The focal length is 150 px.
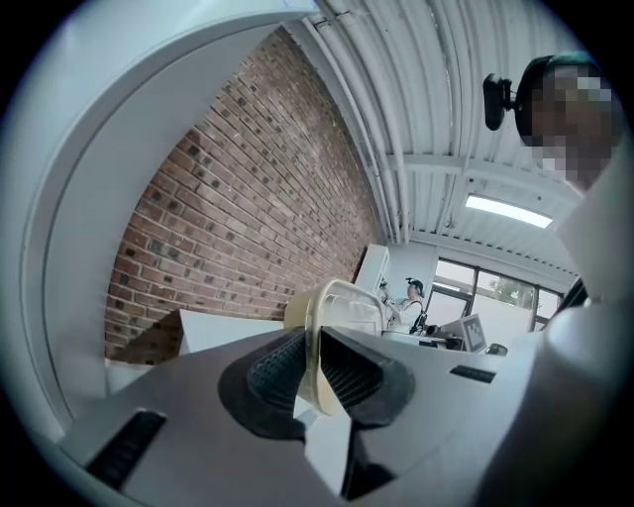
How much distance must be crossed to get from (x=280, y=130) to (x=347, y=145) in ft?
2.604

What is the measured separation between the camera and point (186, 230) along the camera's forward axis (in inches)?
19.88

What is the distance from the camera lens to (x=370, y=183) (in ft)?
5.905

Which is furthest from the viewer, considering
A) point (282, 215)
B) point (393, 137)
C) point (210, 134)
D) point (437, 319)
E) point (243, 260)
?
point (437, 319)

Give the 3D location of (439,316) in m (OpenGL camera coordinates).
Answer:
(2.398, -1.221, -2.241)

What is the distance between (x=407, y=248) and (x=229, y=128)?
330.7 cm

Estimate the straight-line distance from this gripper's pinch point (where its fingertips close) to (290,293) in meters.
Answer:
1.031

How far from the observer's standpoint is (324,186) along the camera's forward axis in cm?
110.9

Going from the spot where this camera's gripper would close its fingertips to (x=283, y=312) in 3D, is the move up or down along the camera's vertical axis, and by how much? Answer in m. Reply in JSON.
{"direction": "down", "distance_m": 0.398}

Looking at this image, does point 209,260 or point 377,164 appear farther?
point 377,164

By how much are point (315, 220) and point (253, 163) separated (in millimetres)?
600

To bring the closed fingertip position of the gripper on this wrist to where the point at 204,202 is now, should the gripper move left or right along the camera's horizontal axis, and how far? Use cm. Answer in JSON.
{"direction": "left", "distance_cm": 47.6}

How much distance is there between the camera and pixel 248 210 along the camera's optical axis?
704mm

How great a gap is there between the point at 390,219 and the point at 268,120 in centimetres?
226.1

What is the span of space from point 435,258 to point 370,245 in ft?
5.516

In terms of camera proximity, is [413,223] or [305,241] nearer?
[305,241]

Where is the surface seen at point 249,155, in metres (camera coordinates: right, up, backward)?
(-0.320, 0.479, -0.626)

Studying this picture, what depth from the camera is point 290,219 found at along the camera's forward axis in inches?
36.80

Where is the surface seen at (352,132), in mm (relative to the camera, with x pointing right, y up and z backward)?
(377, 1204, -1223)

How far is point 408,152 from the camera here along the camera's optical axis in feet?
4.799

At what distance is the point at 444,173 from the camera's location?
1399mm

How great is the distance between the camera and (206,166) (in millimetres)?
499

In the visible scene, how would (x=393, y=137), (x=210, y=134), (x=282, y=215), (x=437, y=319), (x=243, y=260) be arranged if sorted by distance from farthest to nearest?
(x=437, y=319), (x=393, y=137), (x=282, y=215), (x=243, y=260), (x=210, y=134)

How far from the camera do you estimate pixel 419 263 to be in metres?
2.591

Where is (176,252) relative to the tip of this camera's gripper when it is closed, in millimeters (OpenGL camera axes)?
(-575, 57, -378)

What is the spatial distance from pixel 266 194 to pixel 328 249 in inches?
29.79

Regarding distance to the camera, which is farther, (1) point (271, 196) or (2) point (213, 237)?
(1) point (271, 196)
